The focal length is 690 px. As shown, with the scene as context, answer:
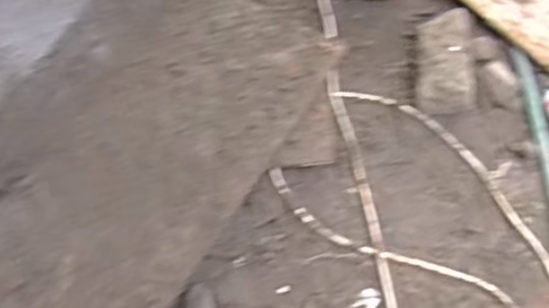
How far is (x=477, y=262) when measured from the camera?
1211 millimetres

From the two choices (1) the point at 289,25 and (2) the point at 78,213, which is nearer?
(2) the point at 78,213

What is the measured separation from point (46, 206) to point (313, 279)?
0.50m

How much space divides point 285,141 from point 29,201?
18.66 inches

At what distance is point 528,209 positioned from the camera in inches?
48.46

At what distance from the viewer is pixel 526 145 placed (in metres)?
1.28

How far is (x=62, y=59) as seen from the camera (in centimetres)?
128.9

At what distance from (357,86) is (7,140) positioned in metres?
0.67

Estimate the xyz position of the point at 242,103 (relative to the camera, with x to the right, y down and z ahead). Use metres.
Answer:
(-0.062, -0.097, 1.339)

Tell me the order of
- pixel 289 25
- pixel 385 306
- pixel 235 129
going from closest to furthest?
pixel 385 306 → pixel 235 129 → pixel 289 25

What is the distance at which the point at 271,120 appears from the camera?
131.0 cm

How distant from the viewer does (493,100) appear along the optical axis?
1334 mm

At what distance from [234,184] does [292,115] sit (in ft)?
0.57

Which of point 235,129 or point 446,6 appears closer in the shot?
point 235,129

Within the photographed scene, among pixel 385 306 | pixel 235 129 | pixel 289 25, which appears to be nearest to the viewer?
pixel 385 306

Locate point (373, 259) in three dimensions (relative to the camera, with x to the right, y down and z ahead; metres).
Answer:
(0.175, 0.188, 1.224)

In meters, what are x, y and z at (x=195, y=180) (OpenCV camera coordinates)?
(-0.142, 0.047, 1.274)

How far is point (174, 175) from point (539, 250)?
66.4cm

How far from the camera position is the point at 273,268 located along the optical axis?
4.129ft

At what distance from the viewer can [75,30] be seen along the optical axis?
1284 millimetres

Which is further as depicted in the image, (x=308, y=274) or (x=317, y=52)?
(x=317, y=52)

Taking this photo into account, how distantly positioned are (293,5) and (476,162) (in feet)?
1.74

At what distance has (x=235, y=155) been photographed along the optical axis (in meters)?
1.30
